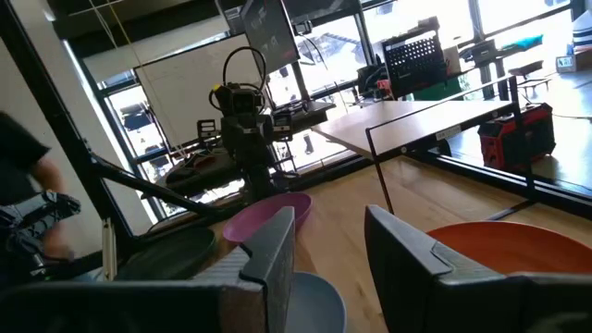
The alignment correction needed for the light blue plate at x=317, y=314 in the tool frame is 0.7 centimeters right and 22.1 centimeters down.
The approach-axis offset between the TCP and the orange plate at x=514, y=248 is 18.1 centimeters.
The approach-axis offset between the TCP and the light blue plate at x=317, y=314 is 16.3 centimeters.
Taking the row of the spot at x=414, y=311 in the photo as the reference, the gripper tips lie above it.
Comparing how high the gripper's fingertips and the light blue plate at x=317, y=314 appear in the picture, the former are higher.
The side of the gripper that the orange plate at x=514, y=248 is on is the right.
